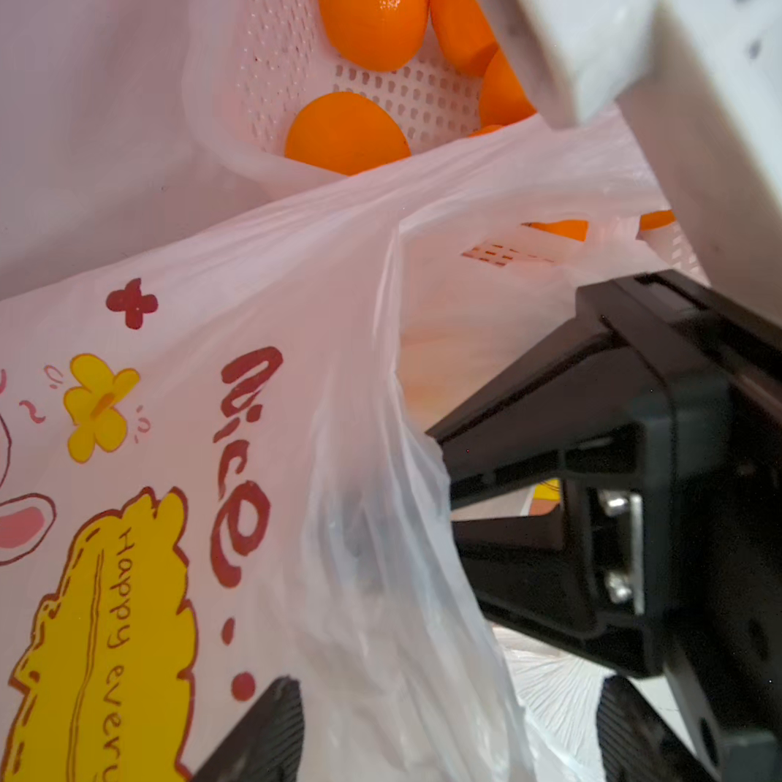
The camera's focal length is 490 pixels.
Along the gripper's forward direction, how far do the fingertips have left to the plastic bag at [150, 424], in millimeters?
97 mm
In the image from the wrist camera, what shift lines the gripper up on the plastic bag at [150, 424], in millimeters?
108 mm left / 10 mm up
